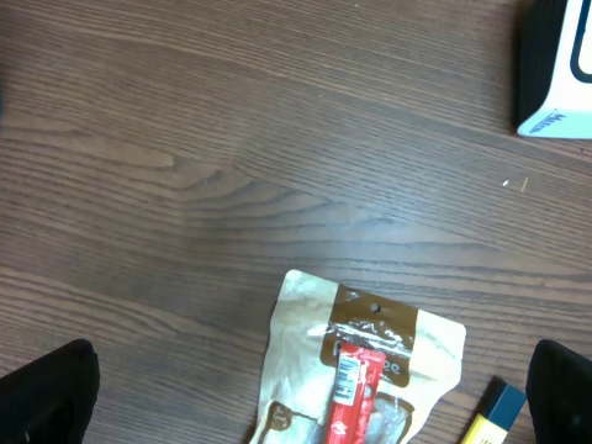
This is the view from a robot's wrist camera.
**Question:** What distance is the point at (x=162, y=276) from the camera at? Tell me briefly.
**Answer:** Approximately 326 mm.

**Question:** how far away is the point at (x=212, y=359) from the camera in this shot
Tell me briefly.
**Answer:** 323 mm, roughly.

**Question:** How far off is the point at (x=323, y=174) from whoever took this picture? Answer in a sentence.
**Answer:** It's 333 mm away.

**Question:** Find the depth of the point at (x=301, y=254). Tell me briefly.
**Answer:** Approximately 329 mm.

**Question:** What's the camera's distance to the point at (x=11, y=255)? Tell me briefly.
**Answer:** About 325 mm from the camera.

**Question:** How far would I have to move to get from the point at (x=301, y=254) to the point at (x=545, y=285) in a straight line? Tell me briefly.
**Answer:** Estimated: 208 mm.

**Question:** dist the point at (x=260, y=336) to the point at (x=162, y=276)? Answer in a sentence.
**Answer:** It's about 93 mm.

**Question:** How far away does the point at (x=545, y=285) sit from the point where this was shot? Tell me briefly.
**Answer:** Looks like 330 mm.

